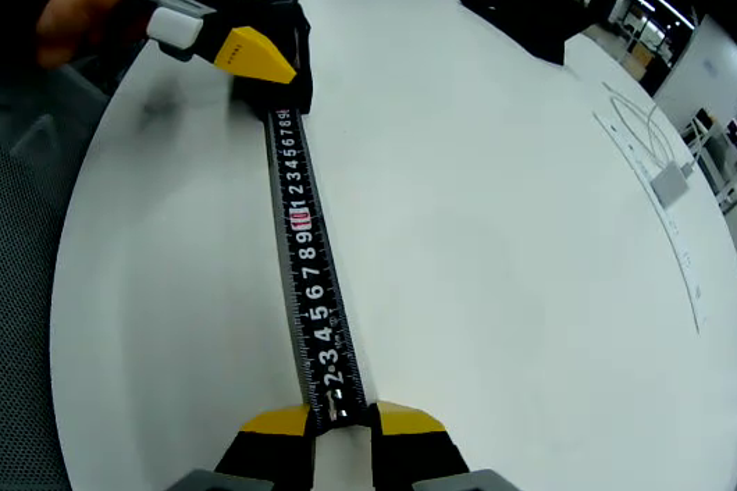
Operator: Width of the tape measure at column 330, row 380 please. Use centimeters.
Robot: Somewhere near 2.4cm.
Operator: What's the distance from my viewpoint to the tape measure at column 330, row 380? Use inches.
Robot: I'd say 4.6in.
